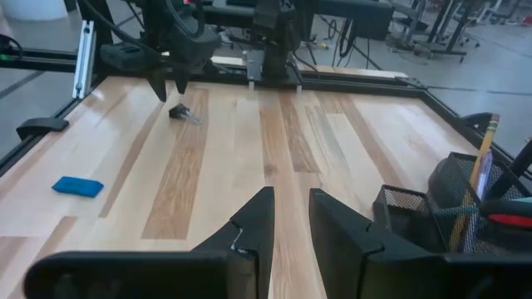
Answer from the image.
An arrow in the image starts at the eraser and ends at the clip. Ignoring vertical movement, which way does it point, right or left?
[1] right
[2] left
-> [1]
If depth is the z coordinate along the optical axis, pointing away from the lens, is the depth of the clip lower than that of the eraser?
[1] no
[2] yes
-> [1]
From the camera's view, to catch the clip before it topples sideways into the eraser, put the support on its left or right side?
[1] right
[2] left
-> [2]
